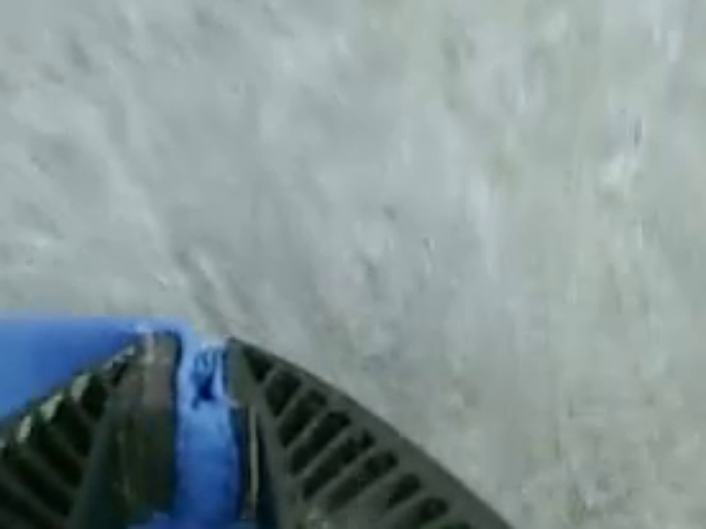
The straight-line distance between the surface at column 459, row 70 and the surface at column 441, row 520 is 5.5in.
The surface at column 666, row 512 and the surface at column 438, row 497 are 6.1in apart.
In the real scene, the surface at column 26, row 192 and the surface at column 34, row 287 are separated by 0.7in, point to point.
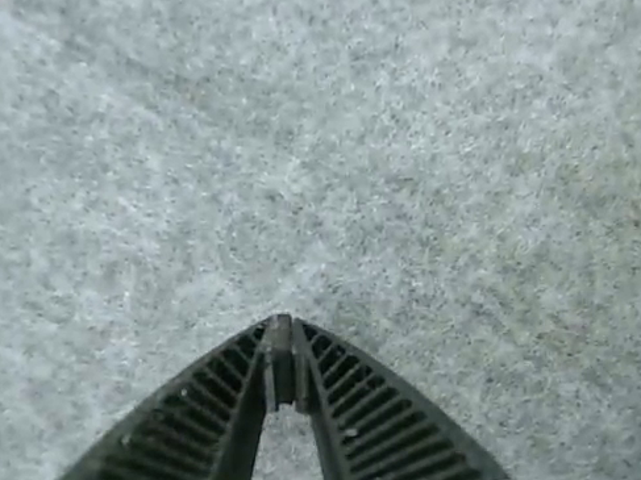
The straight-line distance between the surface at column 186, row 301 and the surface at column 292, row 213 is 1.3in.
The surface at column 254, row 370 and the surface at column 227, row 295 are 1.3in apart.
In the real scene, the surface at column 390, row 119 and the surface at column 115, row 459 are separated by 3.8in, point to point.
